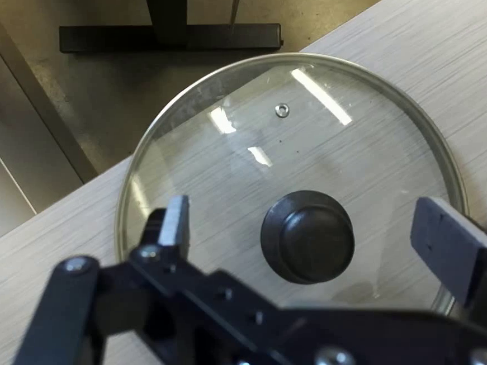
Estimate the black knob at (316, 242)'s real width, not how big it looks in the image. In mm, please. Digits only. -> 58
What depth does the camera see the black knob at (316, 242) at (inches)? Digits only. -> 9.2
